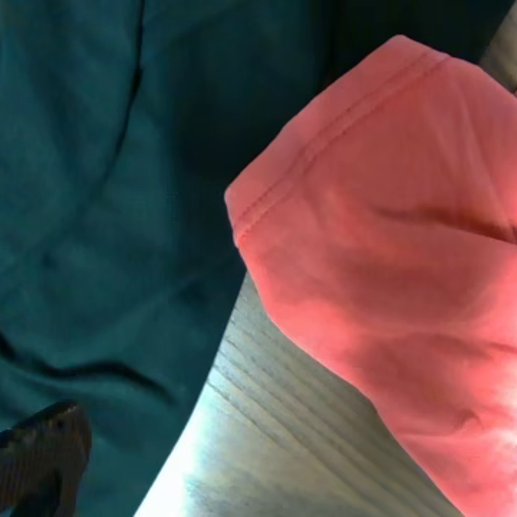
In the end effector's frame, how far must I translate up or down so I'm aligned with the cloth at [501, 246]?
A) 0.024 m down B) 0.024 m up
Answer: A
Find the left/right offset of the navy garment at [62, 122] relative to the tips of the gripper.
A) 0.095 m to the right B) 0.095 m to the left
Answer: B
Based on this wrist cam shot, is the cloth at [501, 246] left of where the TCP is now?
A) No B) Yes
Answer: A
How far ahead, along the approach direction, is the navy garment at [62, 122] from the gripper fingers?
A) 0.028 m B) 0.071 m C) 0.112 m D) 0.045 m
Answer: C
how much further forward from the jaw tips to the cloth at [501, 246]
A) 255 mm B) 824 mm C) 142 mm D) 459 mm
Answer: C
